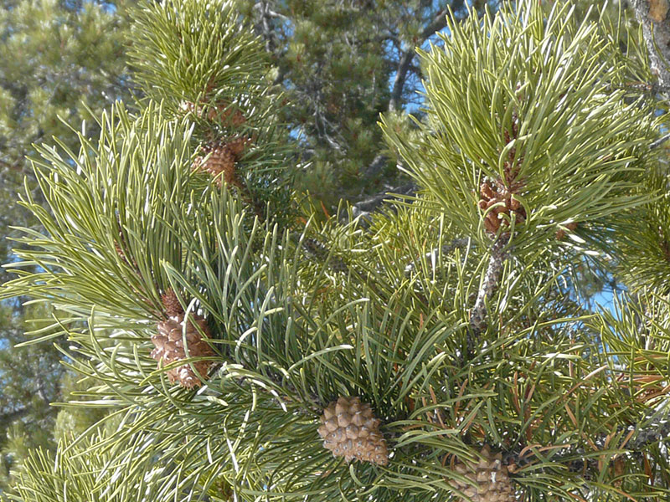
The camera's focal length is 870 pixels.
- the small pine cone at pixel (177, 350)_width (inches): 1.2
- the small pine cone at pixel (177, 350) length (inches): 2.0
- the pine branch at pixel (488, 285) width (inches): 0.3
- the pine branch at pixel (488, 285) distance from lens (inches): 18.0
